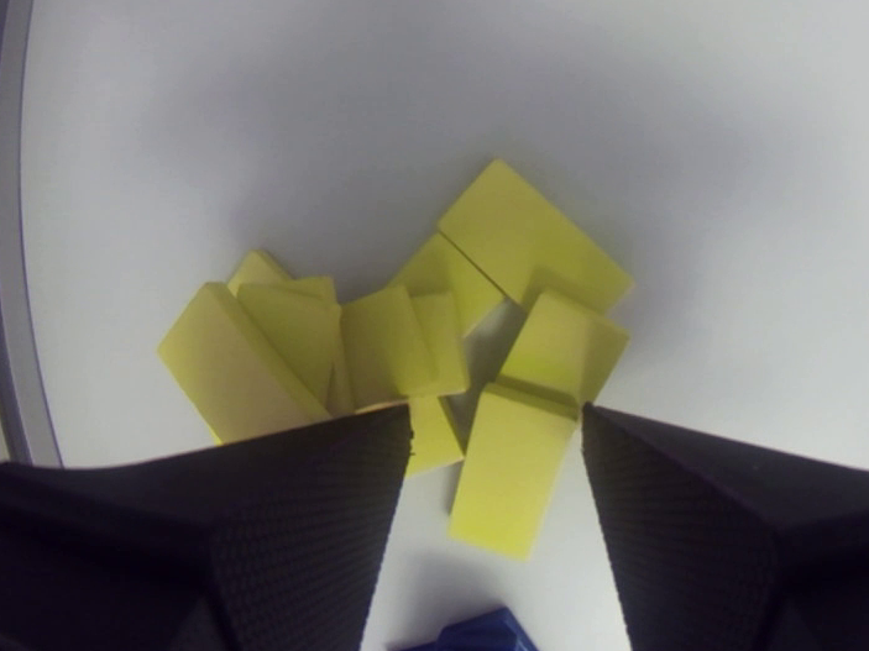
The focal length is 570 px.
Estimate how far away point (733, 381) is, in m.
0.12
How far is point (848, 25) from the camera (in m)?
0.12
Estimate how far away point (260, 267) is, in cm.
13.4
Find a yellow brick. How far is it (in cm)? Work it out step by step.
Pixel: (522, 430)
Opposite edges: (465, 457), (555, 486)
Size in pixels = sqrt((555 - 465)^2 + (486 - 457)^2) = 95 px
Physical size ≈ 2.1 cm
Depth = focal length * physical size / size in pixels = 570 * 2.1 / 95 = 12.6 cm
